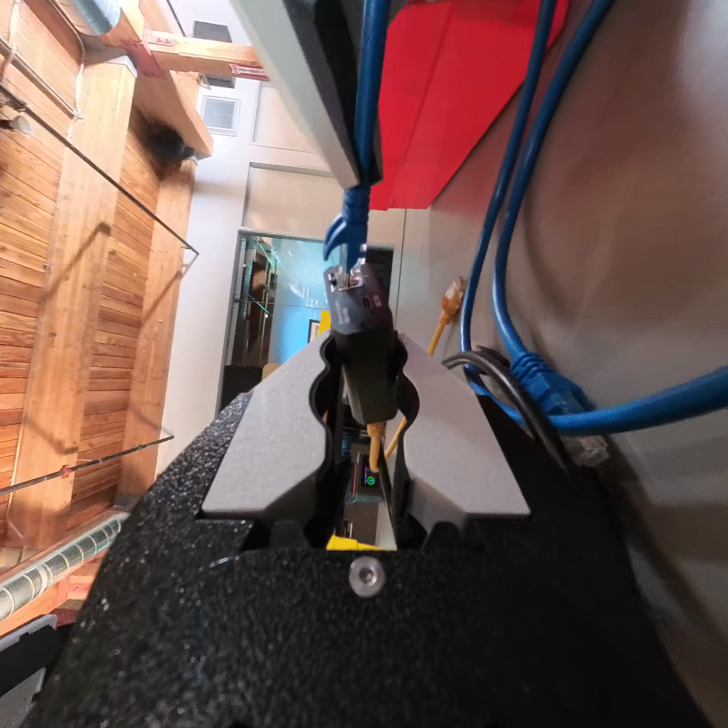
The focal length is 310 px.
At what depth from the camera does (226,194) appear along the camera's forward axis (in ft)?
13.55

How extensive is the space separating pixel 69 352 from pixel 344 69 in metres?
3.61

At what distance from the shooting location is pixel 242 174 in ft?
13.65

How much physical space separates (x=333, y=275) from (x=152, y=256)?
487.4cm

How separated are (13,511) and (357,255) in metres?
3.99

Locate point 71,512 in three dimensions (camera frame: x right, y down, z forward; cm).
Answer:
(-300.2, 152.1, 313.1)

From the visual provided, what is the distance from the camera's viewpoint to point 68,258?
2.68 metres

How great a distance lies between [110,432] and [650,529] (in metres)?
4.70

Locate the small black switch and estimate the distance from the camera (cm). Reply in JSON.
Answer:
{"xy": [360, 311], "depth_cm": 10.7}

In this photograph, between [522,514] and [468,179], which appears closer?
[522,514]

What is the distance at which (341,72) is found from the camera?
0.279 feet

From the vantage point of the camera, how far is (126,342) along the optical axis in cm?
365.6

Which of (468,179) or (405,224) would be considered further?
(405,224)

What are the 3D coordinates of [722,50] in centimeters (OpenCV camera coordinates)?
(8.3, -7.3, 7.1)

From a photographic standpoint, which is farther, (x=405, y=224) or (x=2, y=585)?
(x=2, y=585)

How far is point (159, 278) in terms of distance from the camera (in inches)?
154.58

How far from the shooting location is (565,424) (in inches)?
3.31

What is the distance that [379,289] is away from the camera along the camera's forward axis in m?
0.11
